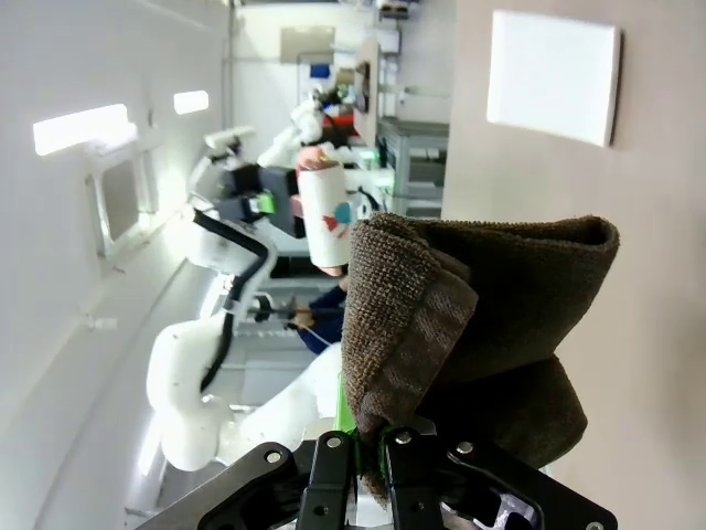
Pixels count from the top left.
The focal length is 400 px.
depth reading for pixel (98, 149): 2.29 m
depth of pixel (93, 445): 2.07 m
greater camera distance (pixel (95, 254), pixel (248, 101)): pixel (248, 101)
